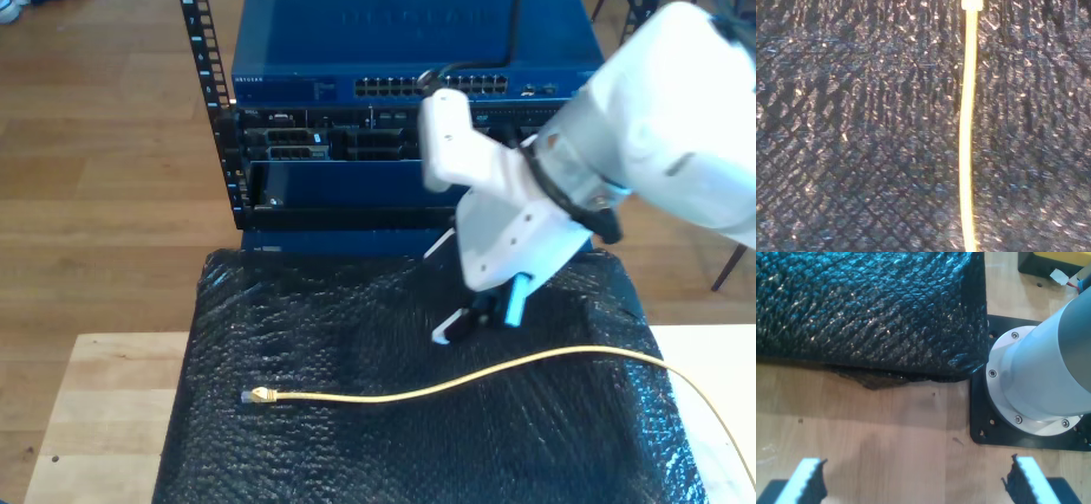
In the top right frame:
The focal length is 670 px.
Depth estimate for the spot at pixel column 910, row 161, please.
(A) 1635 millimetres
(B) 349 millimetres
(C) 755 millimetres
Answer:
(B)
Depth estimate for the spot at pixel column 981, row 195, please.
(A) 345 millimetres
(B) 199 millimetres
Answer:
(A)
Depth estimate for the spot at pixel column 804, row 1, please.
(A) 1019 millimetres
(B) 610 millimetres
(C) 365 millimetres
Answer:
(C)
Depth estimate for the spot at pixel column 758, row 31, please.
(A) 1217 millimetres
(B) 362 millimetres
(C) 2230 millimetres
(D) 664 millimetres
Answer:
(B)
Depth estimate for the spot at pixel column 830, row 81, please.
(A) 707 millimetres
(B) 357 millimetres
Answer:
(B)
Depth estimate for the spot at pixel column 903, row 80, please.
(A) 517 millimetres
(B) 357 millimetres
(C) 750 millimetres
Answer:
(B)
